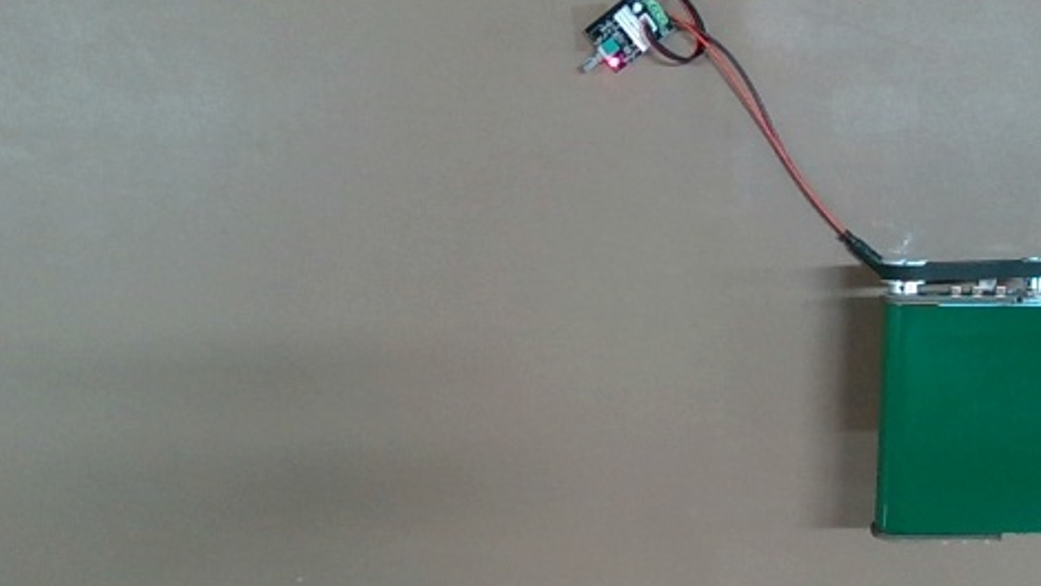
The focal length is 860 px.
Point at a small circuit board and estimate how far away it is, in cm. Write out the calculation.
Pixel: (635, 23)
Edge pixels: (582, 65), (660, 6)
Size in the image = sqrt((660 - 582)**2 + (65 - 6)**2) = 98 px
True size ~ 6.4 cm
Depth = focal length * true size / size in the image = 860 * 6.4 / 98 = 56.2 cm
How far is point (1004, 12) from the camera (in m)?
0.581
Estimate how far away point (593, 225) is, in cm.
59.0
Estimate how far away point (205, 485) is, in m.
0.604
